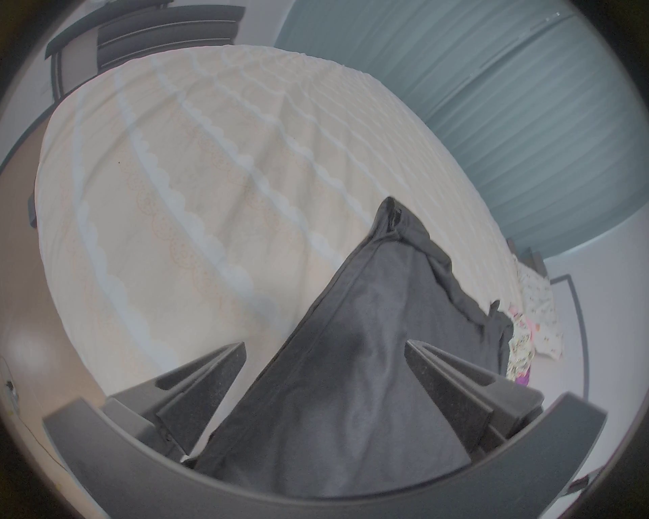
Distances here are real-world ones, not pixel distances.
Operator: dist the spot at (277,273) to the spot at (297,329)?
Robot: Roughly 4.6 cm
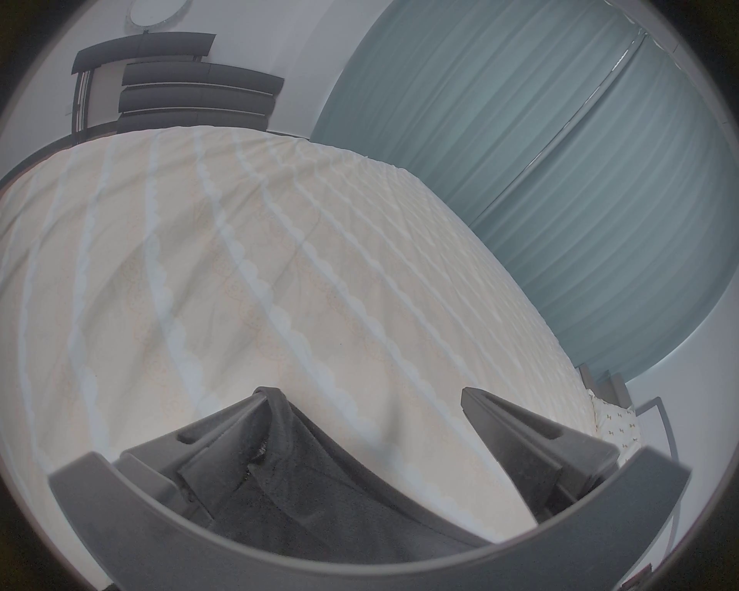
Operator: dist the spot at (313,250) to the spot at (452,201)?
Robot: Roughly 126.0 cm
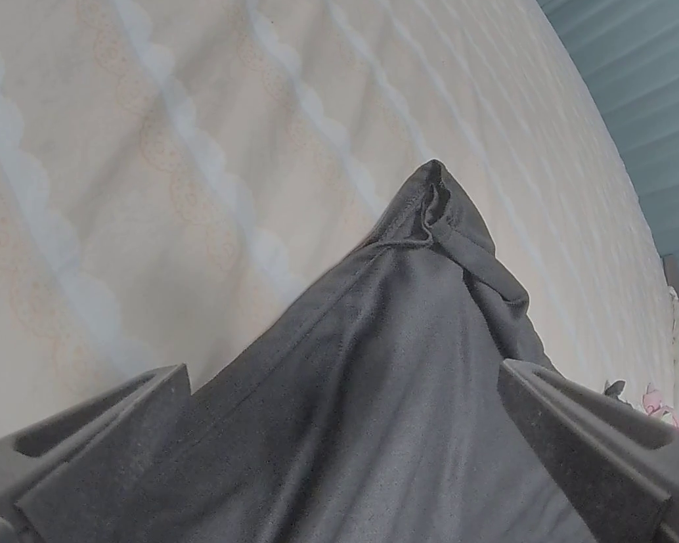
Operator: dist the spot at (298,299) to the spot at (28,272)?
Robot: Roughly 11.6 cm
